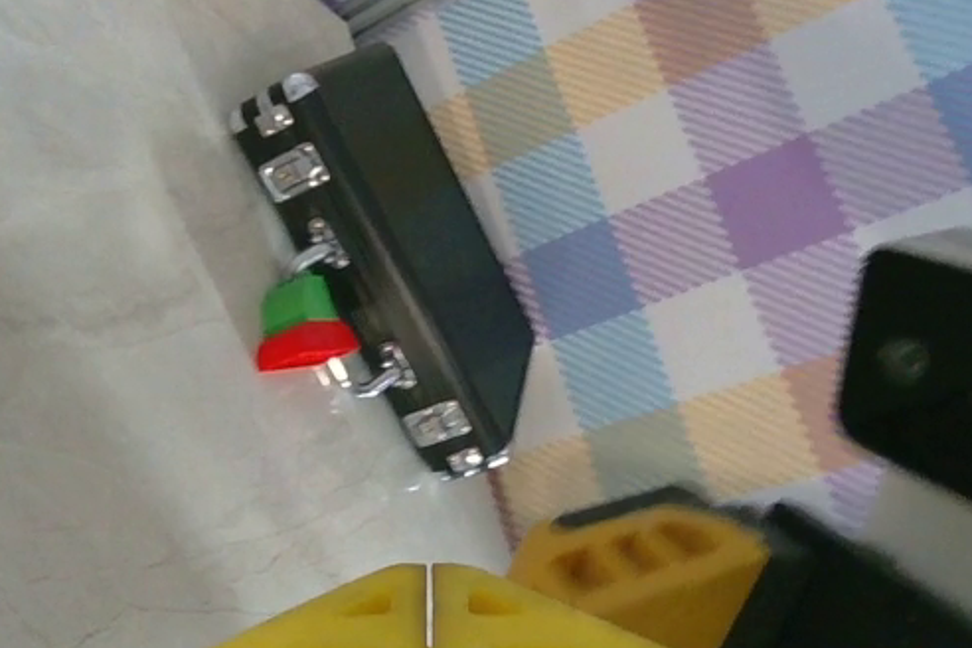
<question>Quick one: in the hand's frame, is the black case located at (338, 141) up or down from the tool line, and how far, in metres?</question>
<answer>0.041m down.</answer>
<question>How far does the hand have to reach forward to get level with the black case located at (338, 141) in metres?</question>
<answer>0.413m.</answer>
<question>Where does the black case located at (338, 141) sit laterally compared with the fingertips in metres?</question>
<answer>0.051m to the left.</answer>
